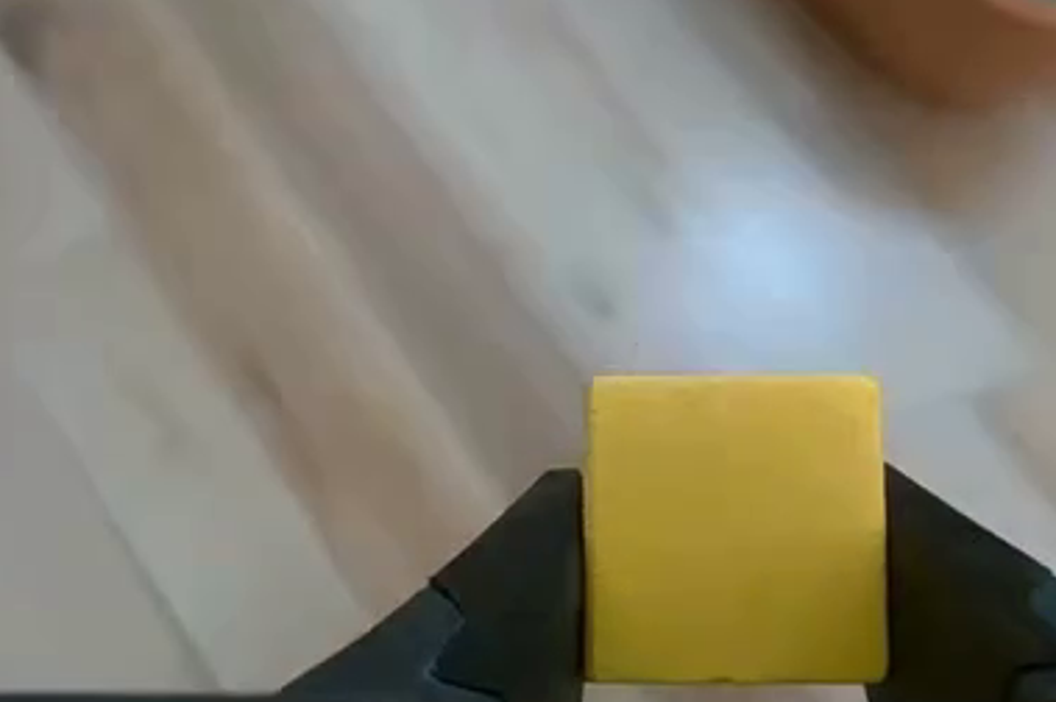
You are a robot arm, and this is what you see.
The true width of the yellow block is 0.03m.
